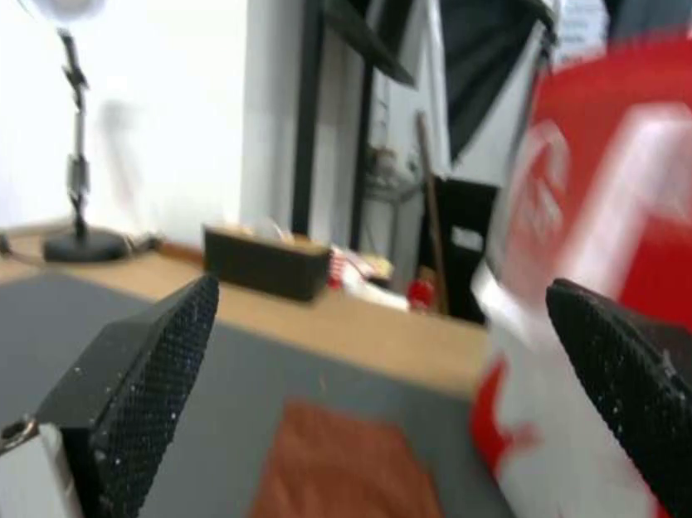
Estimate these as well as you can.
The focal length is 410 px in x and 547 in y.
| pixel (468, 200) to pixel (25, 297) depth separation | 2134 millimeters |
| measured depth of the towel at pixel (338, 475) | 338 millimeters |
| deeper of pixel (489, 159) and pixel (136, 145) | Pixel (489, 159) |
| pixel (304, 299) depth from viewpoint | 765 millimeters |
| proximity winner pixel (408, 150) vs pixel (682, 202) | Pixel (682, 202) |
